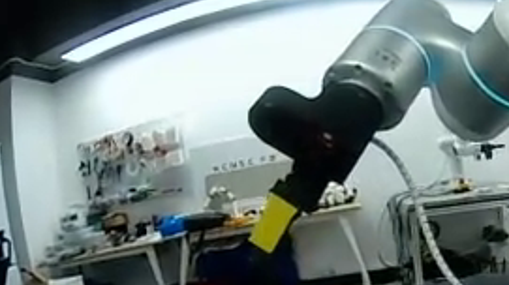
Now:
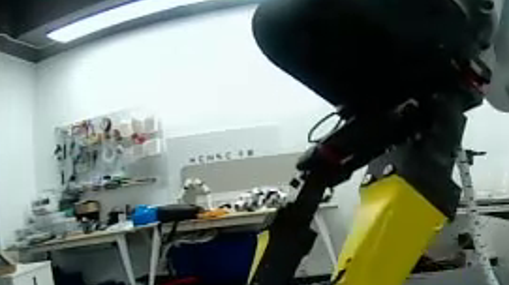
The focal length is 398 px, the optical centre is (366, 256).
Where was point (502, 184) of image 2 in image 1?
out of view
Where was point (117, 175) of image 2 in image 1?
[142, 187]
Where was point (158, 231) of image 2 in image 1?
[186, 240]
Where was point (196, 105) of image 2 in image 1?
[215, 115]
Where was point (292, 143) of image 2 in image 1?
hidden
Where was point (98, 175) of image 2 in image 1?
[124, 188]
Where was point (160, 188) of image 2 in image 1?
[186, 197]
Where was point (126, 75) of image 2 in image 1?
[144, 90]
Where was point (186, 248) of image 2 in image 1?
[215, 255]
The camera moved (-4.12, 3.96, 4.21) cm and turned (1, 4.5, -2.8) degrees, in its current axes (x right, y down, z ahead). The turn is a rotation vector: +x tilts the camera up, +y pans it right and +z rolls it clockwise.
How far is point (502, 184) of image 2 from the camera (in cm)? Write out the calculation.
Same point in image 1: out of view, so can't triangulate
Depth by eye ≈ 295.9 cm
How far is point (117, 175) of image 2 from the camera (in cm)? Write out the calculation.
Same point in image 1: (142, 187)
Lens distortion: too large to triangulate
Depth by eye ≈ 280.1 cm
